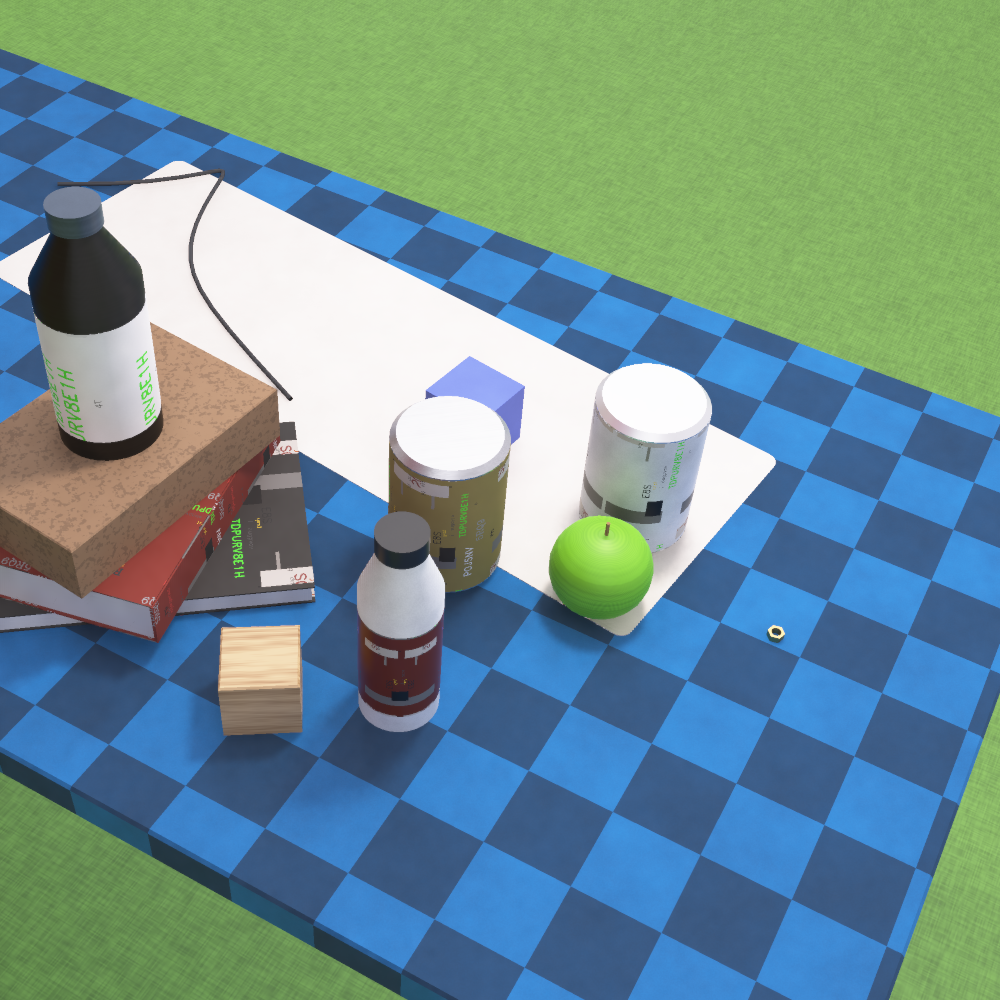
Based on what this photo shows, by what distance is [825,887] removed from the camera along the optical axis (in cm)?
79.0

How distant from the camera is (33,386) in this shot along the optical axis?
3.391ft

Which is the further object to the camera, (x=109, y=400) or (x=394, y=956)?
(x=109, y=400)

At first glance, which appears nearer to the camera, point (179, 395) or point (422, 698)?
point (422, 698)

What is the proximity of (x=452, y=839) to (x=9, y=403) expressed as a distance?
0.47m

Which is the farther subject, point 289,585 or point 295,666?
point 289,585

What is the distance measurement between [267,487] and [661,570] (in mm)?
268

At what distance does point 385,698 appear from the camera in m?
0.82

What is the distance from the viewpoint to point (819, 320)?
7.779 feet

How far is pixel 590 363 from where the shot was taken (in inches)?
42.95

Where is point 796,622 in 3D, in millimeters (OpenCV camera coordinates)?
(191, 79, 923)

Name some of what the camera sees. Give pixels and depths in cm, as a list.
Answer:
- bottle (94, 332): 78.9 cm
- cube (260, 680): 80.8 cm

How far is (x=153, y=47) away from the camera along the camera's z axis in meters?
2.86

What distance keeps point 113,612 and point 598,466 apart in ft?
1.03

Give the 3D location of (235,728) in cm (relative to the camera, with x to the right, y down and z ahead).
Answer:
(-15.3, 13.3, 82.9)

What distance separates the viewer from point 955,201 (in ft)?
8.69

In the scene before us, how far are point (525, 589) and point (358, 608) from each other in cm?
16.9

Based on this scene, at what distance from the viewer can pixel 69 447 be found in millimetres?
861
